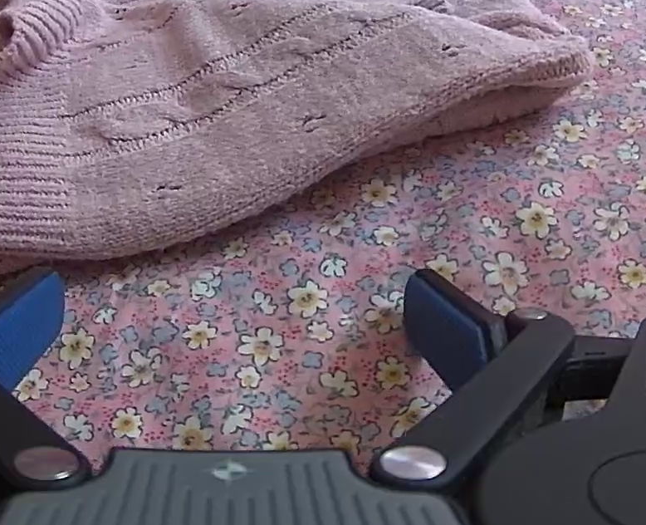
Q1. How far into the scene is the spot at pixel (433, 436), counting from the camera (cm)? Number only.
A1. 6.9

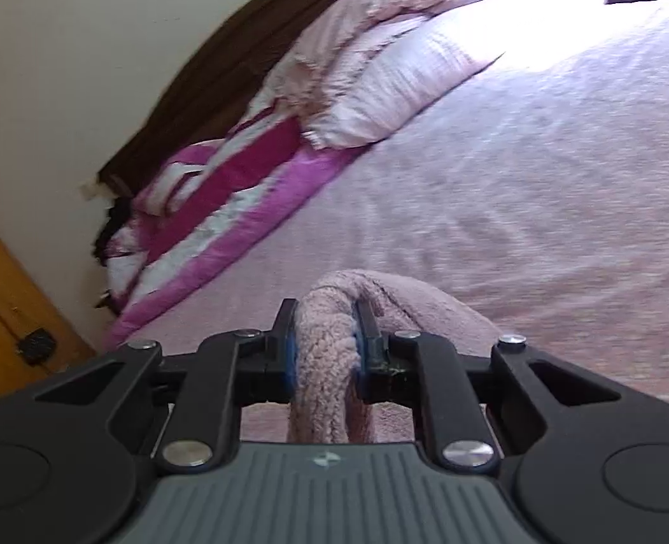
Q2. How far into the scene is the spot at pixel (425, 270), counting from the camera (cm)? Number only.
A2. 54.8

